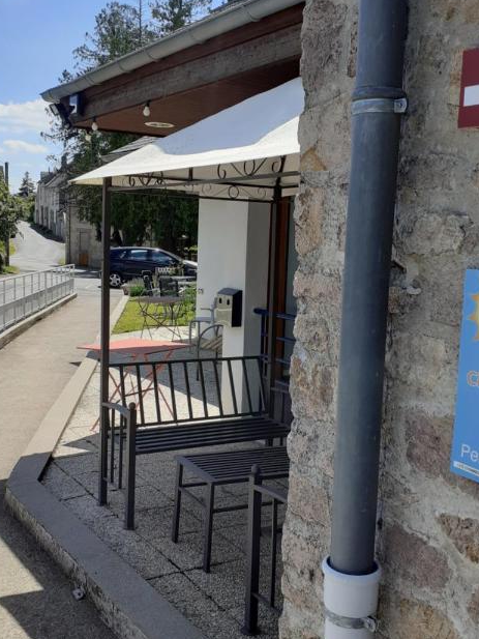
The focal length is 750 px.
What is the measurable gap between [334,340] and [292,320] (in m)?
4.84

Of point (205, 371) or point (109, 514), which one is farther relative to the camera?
point (205, 371)

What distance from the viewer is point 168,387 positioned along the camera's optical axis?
363 inches

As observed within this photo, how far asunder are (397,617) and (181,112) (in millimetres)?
6135

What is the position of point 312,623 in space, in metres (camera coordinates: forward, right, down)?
(2.17, 0.21, 0.87)

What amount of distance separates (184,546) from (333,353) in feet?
8.84

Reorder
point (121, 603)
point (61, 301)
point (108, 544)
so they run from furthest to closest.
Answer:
point (61, 301)
point (108, 544)
point (121, 603)

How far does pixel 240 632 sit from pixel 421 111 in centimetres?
262

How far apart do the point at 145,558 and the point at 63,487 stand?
137 cm

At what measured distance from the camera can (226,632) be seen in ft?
11.5

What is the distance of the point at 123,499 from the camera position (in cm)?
504

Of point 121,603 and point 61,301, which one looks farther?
point 61,301

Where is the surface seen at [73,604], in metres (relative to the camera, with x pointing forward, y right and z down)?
(3.91, -0.86, 1.48)

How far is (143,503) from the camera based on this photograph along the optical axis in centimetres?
501

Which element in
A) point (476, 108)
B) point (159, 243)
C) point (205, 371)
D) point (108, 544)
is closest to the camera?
point (476, 108)

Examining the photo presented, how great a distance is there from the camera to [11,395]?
29.4ft

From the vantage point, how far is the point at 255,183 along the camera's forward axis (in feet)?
19.2

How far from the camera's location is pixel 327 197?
2.07 metres

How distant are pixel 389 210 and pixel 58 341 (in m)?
12.3

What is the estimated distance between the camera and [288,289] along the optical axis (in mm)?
7253

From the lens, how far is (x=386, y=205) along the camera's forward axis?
1.77 m

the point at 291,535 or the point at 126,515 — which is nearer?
the point at 291,535

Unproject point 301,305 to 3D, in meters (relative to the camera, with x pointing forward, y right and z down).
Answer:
(2.16, 0.18, -0.04)
